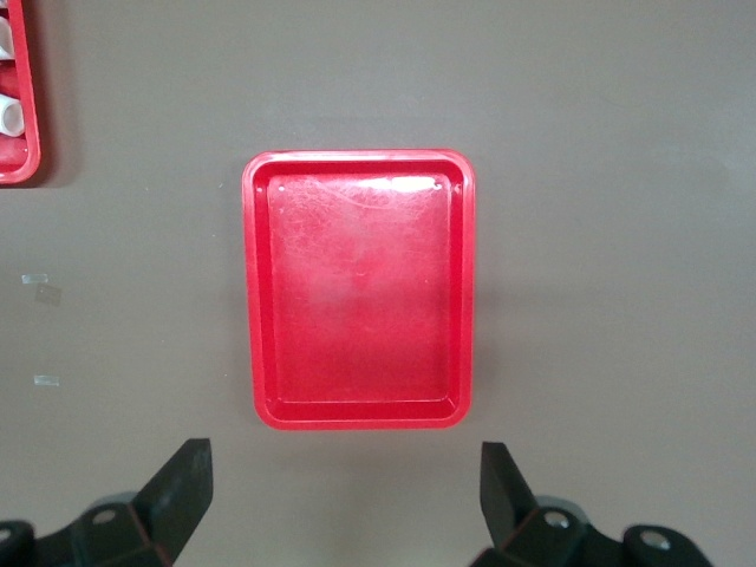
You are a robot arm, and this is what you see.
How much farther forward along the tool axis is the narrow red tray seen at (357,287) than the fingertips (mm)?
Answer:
401 millimeters or so.
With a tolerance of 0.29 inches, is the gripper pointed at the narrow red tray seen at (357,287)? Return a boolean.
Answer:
false
